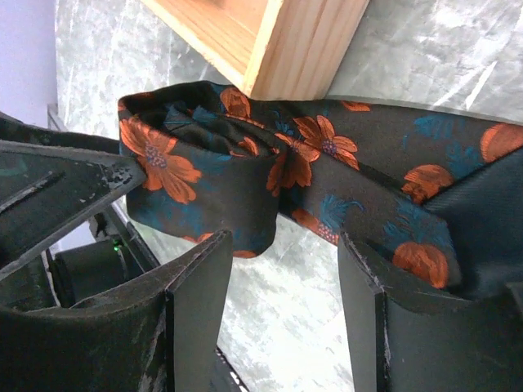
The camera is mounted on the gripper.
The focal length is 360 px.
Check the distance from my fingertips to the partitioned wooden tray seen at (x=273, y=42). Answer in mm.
77 mm

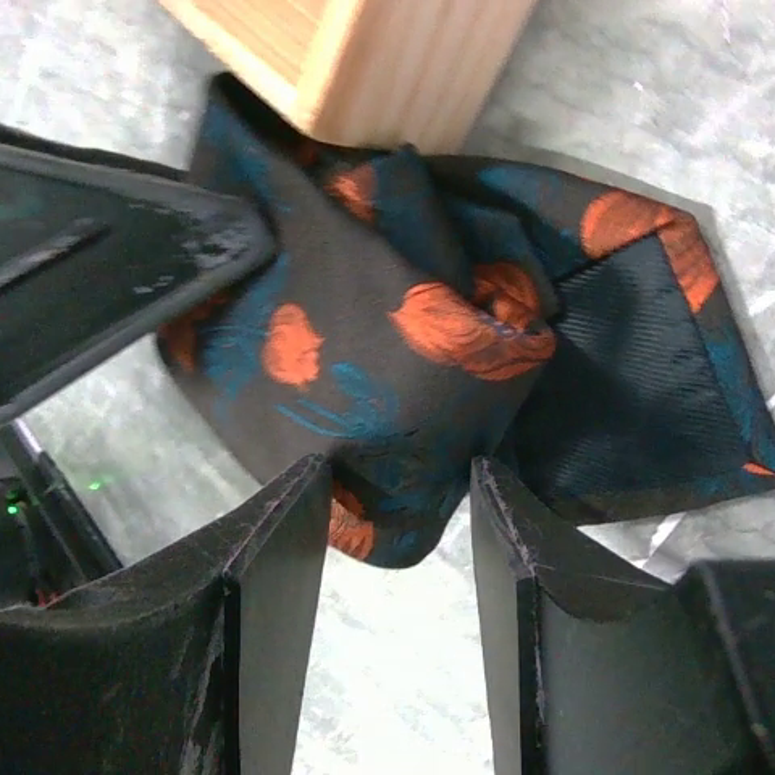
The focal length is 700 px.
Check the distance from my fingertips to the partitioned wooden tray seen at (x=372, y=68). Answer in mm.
80 mm

